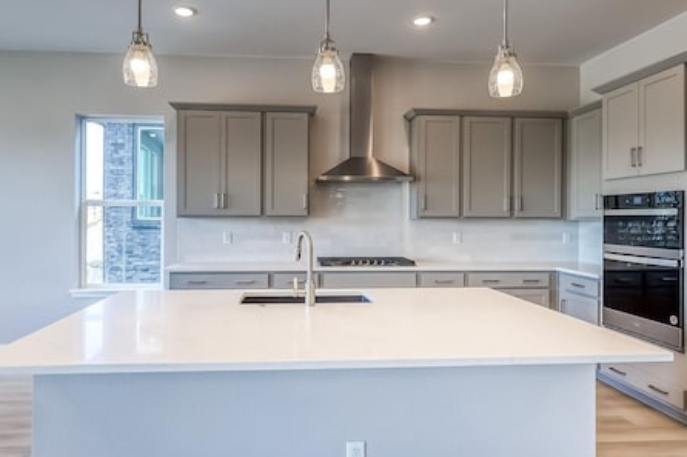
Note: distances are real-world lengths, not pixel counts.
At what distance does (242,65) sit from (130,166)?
1.44 metres

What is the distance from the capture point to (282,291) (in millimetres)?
2775

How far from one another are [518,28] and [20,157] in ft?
14.4

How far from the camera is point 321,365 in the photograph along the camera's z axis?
5.03 feet

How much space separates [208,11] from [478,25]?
2.04m

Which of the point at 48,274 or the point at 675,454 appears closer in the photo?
the point at 675,454

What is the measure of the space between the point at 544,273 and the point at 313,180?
2158 millimetres

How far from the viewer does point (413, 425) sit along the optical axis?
1913mm

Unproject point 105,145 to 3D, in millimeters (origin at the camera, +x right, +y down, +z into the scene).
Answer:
(-2266, -790, 4652)

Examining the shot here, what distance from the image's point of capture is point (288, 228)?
4664 millimetres

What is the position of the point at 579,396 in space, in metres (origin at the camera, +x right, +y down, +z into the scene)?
(0.89, 0.63, 1.98)

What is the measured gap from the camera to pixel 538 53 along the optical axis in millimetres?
4583

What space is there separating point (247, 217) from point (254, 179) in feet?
1.32

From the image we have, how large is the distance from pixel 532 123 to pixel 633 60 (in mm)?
896

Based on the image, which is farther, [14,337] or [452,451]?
[14,337]

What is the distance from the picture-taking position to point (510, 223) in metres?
4.94

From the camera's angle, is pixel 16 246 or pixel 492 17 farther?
pixel 16 246

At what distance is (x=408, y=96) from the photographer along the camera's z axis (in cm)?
480

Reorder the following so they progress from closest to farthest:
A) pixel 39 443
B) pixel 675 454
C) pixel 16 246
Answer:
pixel 39 443 → pixel 675 454 → pixel 16 246

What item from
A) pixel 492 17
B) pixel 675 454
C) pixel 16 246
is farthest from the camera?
pixel 16 246

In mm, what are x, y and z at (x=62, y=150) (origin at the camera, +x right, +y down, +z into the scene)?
(-2568, -716, 4445)

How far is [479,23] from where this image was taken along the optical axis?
12.7 ft

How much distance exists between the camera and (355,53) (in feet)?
14.9
